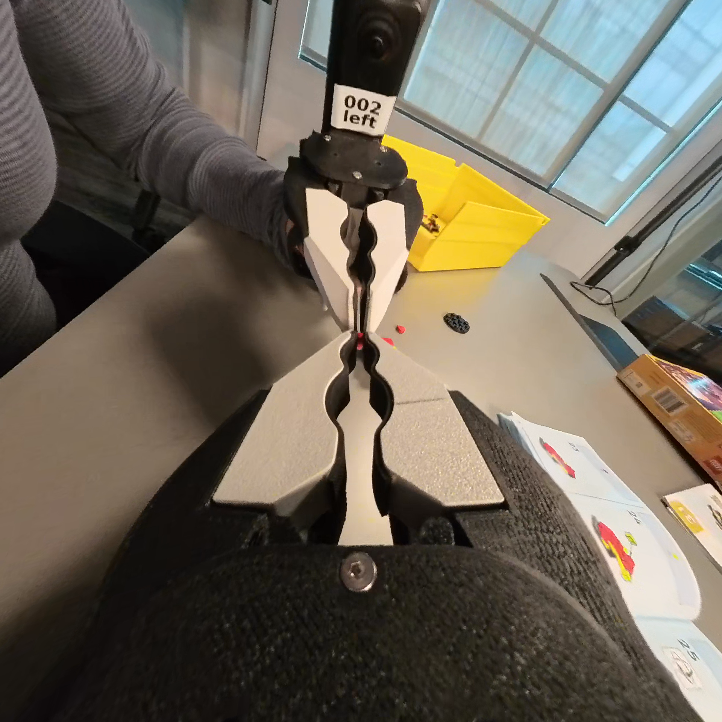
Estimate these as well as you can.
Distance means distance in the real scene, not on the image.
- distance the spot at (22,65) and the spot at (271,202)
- About 15 centimetres.
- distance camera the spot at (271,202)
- About 27 centimetres.
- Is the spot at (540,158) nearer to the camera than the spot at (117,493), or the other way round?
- The spot at (117,493).
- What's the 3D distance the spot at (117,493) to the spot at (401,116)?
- About 291 centimetres.
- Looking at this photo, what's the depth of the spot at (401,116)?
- About 229 centimetres.
